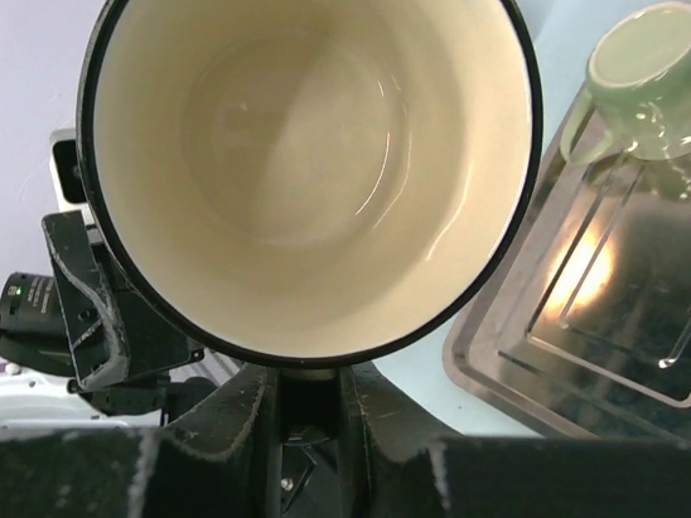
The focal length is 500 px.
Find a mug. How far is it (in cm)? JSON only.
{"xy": [651, 68], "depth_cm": 33.9}
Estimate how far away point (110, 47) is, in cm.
8.5
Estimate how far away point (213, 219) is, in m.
0.131
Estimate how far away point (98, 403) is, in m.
0.408
